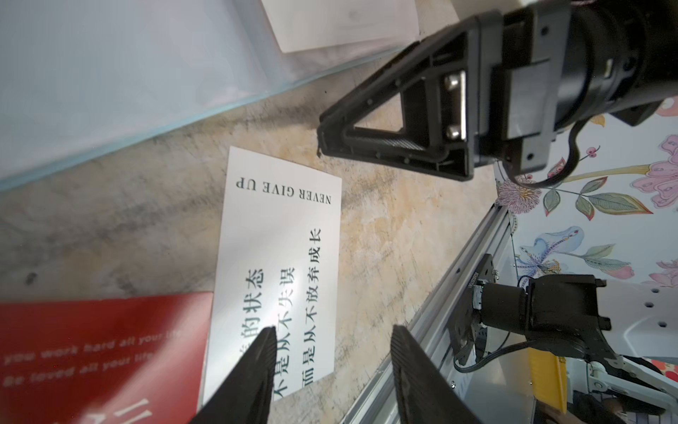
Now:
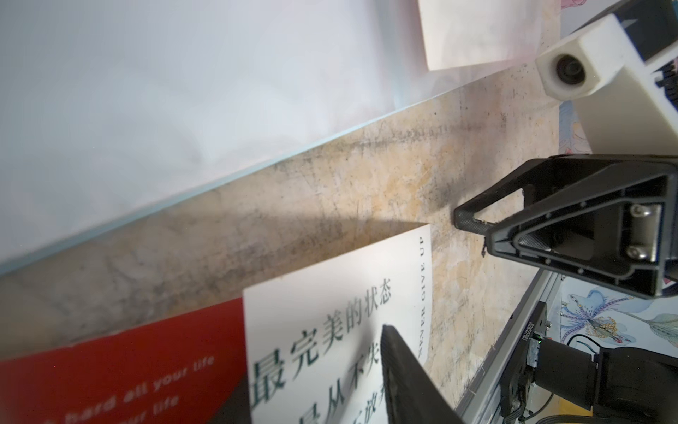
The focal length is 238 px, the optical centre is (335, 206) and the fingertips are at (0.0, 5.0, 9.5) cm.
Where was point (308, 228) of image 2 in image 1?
[197, 190]
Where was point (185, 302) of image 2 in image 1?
[79, 249]
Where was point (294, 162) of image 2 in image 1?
[174, 137]
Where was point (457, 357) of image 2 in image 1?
[388, 301]
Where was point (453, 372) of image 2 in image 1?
[386, 314]
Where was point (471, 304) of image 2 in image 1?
[397, 255]
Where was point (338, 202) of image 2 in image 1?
[226, 169]
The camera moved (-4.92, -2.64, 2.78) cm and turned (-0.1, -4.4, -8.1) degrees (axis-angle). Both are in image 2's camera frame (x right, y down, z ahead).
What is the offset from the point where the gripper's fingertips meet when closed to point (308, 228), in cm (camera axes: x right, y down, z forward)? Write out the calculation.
Same point in image 1: (197, 190)
Lens distortion: small
With the camera's turn undone = (197, 190) rotated by (0.1, 4.4, 8.1) degrees = (224, 173)
Disparity in x = 224 - 308 = -84 px
Pixels from centre = 224 - 335 = -111 px
Depth = (focal length * move right - pixels from centre * move ahead) / disparity = (238 * (-4.92) - (-111) * 2.78) / (-84) = (-1170.96 - (-308.58)) / (-84) = -862.38 / (-84) = 10.3 cm
Right of the camera = (x - centre x) * depth / focal length = (308 - 335) * 10.3 / 238 = -1.2 cm
Down from the camera = (y - centre y) * depth / focal length = (228 - 206) * 10.3 / 238 = 1.0 cm
From the fingertips = (right, down, depth) - fingertips = (-1.2, 1.0, 10.3) - (0.0, 5.0, 9.5) = (-1.2, -4.0, 0.8) cm
Between the fingers? no
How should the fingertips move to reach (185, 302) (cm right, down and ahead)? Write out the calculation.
Same point in image 1: (79, 249)
Lens distortion: small
With the camera's turn undone = (79, 249) rotated by (0.1, 4.4, 8.1) degrees = (112, 213)
Disparity in y = 213 - 302 = -89 px
Pixels from centre = 213 - 206 = 7 px
Depth = (focal length * move down - pixels from centre * move ahead) / disparity = (238 * (-2.64) - 7 * 2.78) / (-89) = (-628.32 - 19.46) / (-89) = -647.78 / (-89) = 7.3 cm
Right of the camera: about -4.6 cm
Down from the camera: about 2.7 cm
From the fingertips = (right, down, depth) - fingertips = (-4.6, 2.7, 7.3) - (0.0, 5.0, 9.5) = (-4.6, -2.3, -2.2) cm
Between the fingers? no
